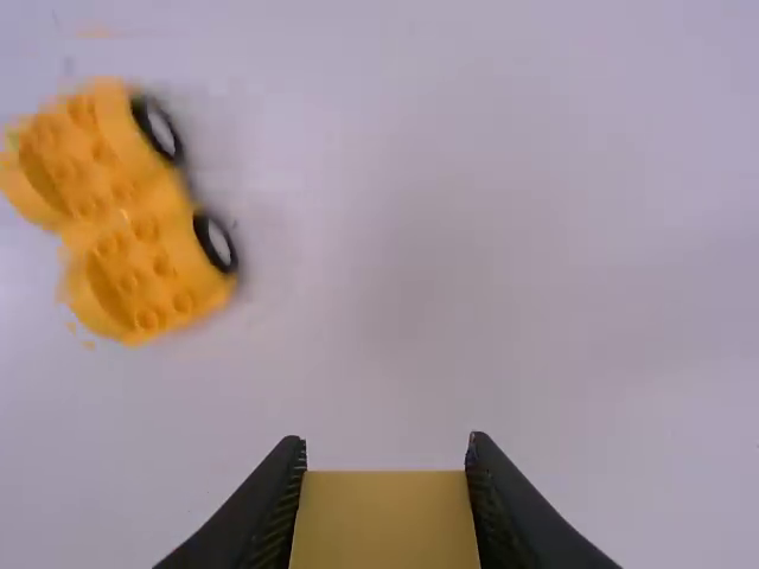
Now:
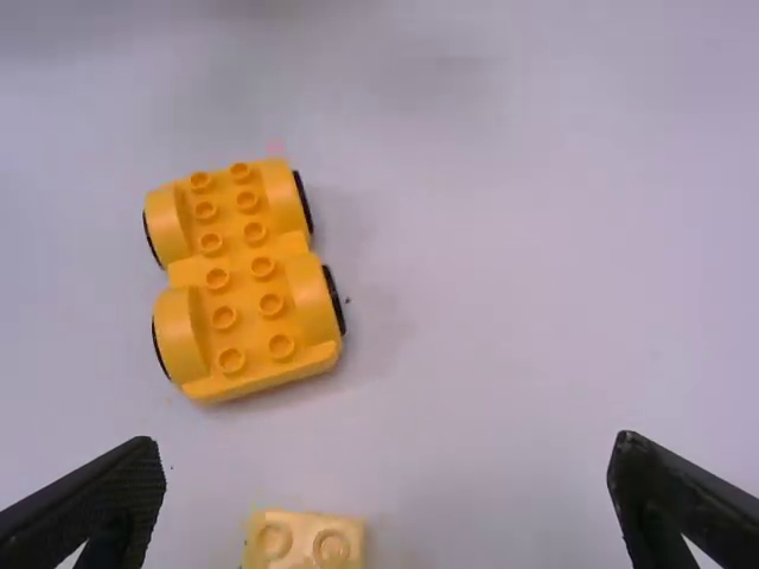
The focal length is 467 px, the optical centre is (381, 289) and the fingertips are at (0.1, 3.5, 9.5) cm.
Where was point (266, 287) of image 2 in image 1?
[153, 247]
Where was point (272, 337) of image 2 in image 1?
[172, 295]
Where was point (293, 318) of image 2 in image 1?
[185, 274]
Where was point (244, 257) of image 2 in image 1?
[123, 217]
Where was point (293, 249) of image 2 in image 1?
[165, 202]
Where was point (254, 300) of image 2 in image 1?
[147, 261]
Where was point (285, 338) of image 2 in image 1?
[183, 294]
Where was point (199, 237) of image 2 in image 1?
[72, 203]
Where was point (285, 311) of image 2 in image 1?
[174, 270]
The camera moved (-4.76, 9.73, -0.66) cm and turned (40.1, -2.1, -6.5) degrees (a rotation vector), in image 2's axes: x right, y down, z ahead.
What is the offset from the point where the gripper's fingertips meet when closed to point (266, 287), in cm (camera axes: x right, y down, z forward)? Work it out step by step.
Same point in image 1: (153, 247)
Lens distortion: small
Without the rotation = (153, 247) rotated by (-40.1, 2.1, 6.5) degrees = (120, 579)
Disparity in y = 579 - 287 = 292 px
Pixels from centre = 579 - 289 = 290 px
Depth = (focal length · move down - pixels from centre · move ahead) / disparity = (467 · 9.73 - 290 · (-0.66)) / 292 = (4543.91 - (-191.4)) / 292 = 4735.31 / 292 = 16.2 cm
Right of the camera = (x - centre x) · depth / focal length = (266 - 381) · 16.2 / 467 = -4.0 cm
Down from the camera = (y - centre y) · depth / focal length = (287 - 289) · 16.2 / 467 = -0.1 cm
Offset = (right, down, depth) - fingertips = (-4.0, -0.1, 16.2) - (0.1, 3.5, 9.5) = (-4.1, -3.6, 6.7) cm
Between the fingers? no
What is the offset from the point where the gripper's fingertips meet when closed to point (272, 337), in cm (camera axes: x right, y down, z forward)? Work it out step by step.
Same point in image 1: (172, 295)
Lens distortion: small
Without the rotation = (172, 295) rotated by (-40.1, 2.1, 6.5) degrees = (114, 652)
Disparity in y = 652 - 337 = 315 px
Pixels from centre = 652 - 289 = 363 px
Depth = (focal length · move down - pixels from centre · move ahead) / disparity = (467 · 9.73 - 363 · (-0.66)) / 315 = (4543.91 - (-239.58)) / 315 = 4783.49 / 315 = 15.2 cm
Right of the camera = (x - centre x) · depth / focal length = (272 - 381) · 15.2 / 467 = -3.5 cm
Down from the camera = (y - centre y) · depth / focal length = (337 - 289) · 15.2 / 467 = 1.6 cm
Offset = (right, down, depth) - fingertips = (-3.5, 1.6, 15.2) - (0.1, 3.5, 9.5) = (-3.6, -1.9, 5.7) cm
Between the fingers? no
